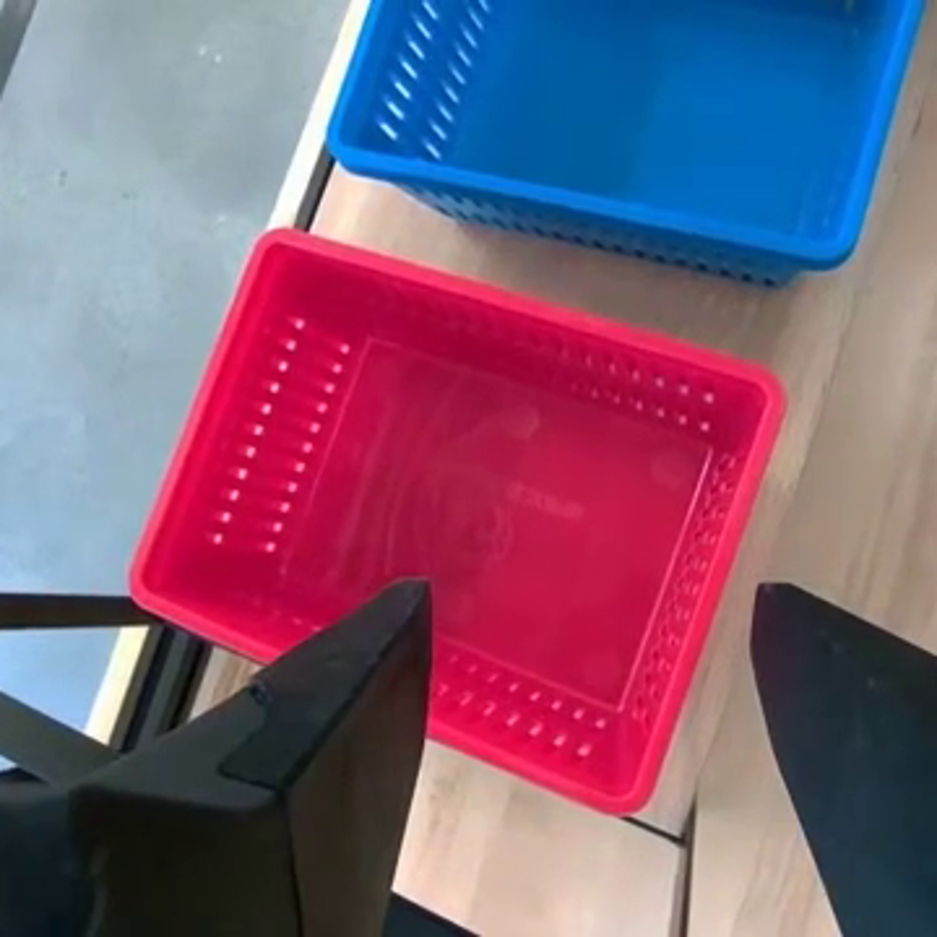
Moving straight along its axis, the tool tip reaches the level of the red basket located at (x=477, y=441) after 19.4 centimetres.
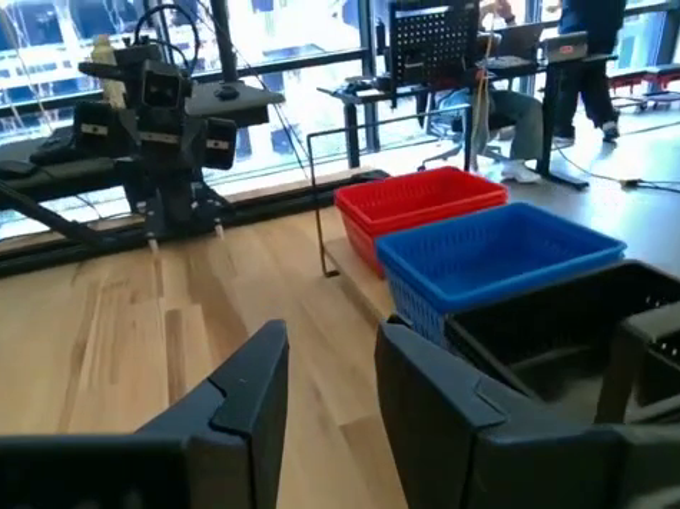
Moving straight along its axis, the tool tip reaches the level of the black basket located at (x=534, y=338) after 18.6 centimetres.
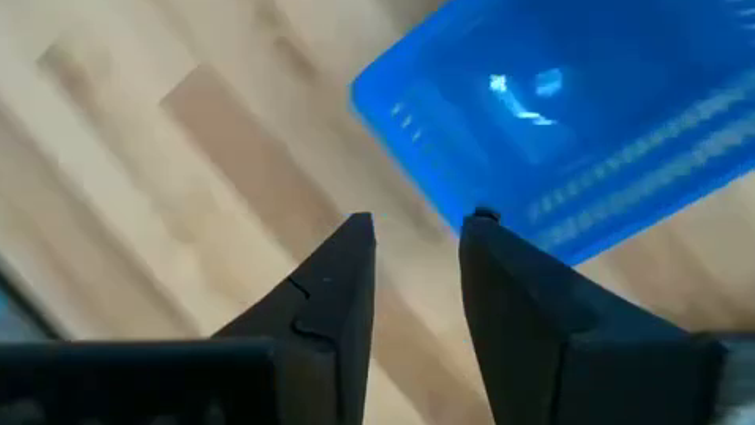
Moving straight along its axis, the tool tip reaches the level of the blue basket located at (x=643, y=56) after 13.6 centimetres.
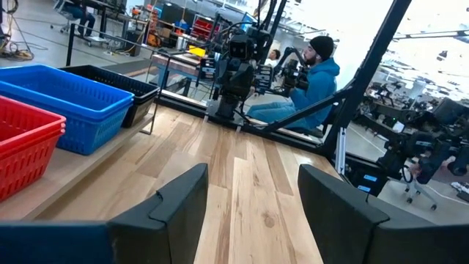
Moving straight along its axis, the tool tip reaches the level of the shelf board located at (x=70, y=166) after 16.0 centimetres.
